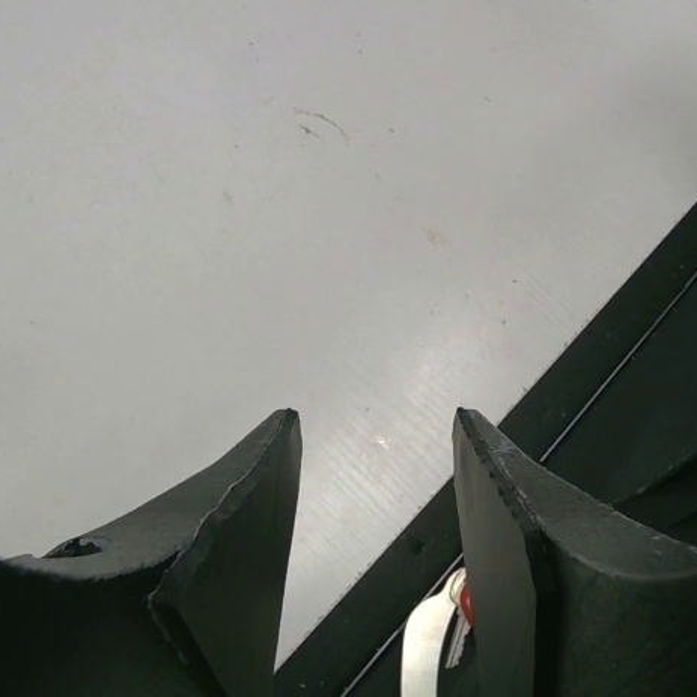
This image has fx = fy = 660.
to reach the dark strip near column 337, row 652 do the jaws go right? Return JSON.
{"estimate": false}
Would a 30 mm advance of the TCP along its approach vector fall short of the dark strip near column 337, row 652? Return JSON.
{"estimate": false}
